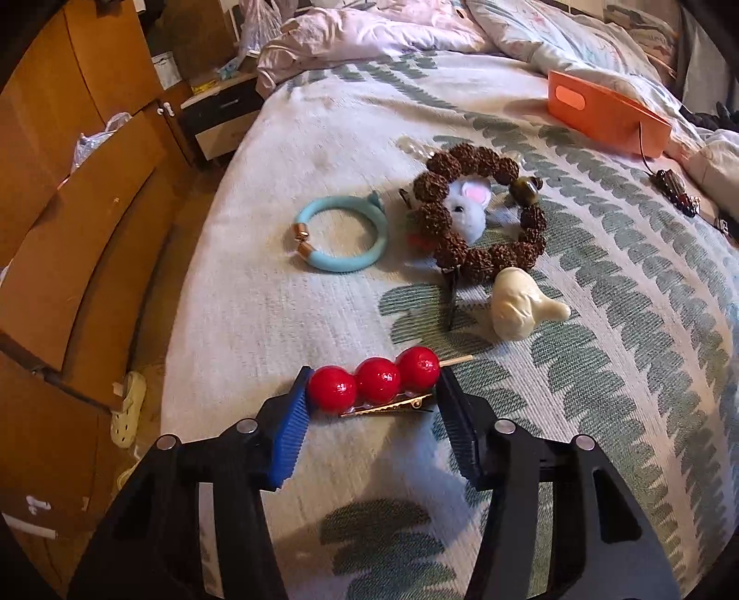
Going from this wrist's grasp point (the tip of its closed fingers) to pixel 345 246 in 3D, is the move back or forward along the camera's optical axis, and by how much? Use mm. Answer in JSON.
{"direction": "forward", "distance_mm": 42}

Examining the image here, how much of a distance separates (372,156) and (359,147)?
2.4 cm

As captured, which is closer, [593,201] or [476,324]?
[476,324]

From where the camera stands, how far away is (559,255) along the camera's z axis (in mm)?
159

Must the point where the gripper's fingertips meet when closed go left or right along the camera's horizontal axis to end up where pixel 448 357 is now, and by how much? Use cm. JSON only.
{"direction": "right", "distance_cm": 3.7}

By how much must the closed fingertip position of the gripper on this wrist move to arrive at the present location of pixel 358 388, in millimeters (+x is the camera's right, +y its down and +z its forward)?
(-5, -1, -23)

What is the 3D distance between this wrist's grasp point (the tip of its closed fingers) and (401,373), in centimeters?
2.5

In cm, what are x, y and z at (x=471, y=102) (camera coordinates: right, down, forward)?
(14.4, -28.3, 31.7)

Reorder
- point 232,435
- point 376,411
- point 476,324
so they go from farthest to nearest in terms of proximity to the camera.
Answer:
1. point 476,324
2. point 376,411
3. point 232,435

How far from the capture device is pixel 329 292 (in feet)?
0.51

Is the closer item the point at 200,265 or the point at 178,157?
the point at 200,265

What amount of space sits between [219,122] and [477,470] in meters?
1.52

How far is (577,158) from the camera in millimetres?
216

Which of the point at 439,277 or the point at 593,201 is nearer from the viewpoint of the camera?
the point at 439,277

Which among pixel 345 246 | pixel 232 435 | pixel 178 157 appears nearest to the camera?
pixel 232 435

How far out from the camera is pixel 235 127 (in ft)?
3.54

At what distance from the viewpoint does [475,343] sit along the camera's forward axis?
0.436 feet

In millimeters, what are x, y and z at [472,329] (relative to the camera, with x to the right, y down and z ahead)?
(51, 14, 138)

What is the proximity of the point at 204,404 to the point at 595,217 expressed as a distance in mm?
305

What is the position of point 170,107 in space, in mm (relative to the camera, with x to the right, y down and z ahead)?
(-973, -938, 883)

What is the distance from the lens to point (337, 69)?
533mm

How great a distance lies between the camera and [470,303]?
0.481 ft

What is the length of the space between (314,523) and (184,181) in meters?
1.52

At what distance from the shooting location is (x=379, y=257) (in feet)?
0.54

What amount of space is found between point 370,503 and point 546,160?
31.5 cm

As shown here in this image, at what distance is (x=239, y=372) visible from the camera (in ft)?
0.46

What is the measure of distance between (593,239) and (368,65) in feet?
2.16
